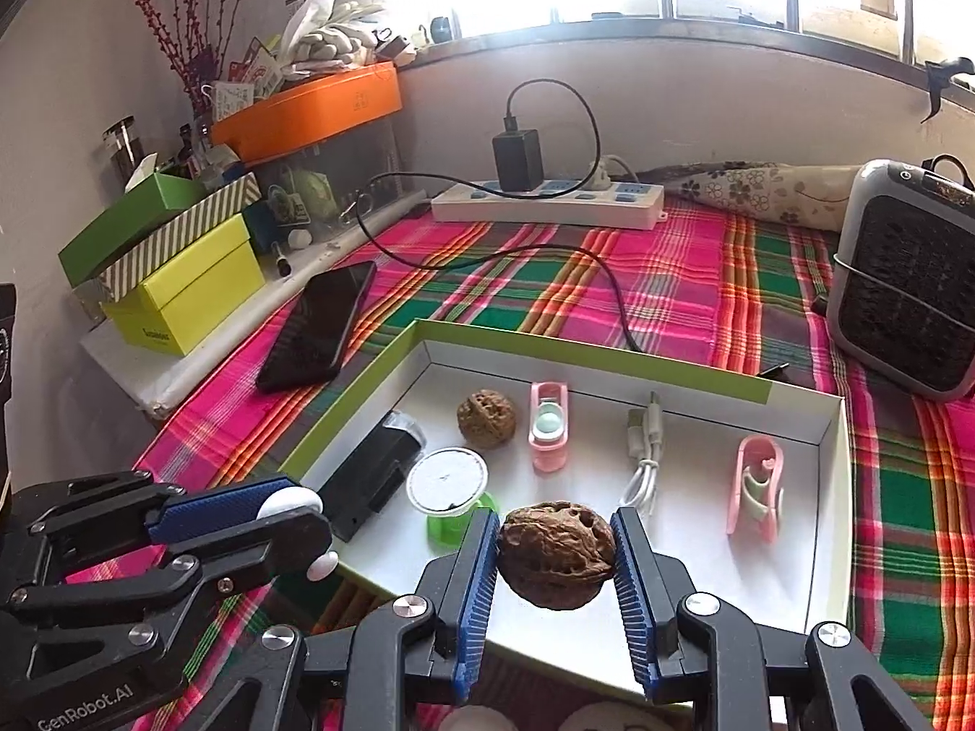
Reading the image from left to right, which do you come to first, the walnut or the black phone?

the black phone

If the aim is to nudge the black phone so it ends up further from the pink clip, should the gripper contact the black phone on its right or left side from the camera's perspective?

right

